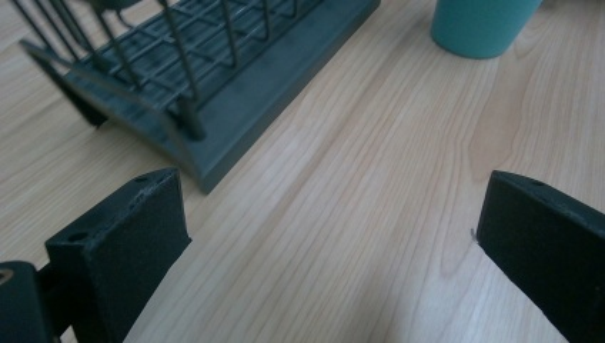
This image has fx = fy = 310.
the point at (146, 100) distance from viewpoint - 14 cm.
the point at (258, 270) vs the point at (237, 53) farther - The point at (237, 53).
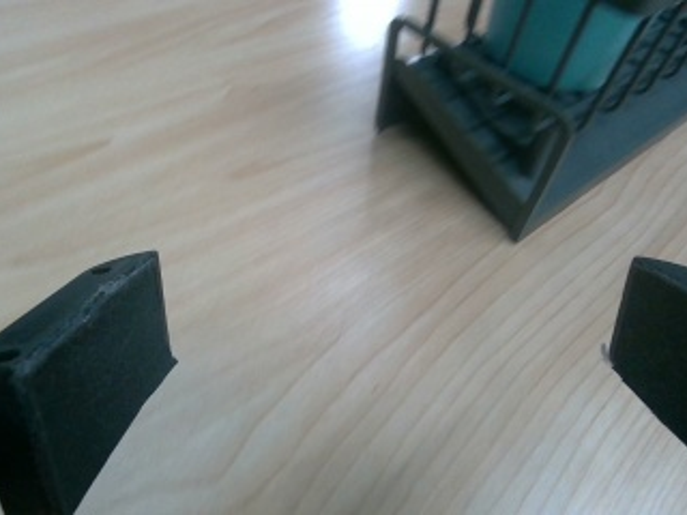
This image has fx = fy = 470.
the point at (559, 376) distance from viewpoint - 17 cm.
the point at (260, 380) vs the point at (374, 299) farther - The point at (374, 299).
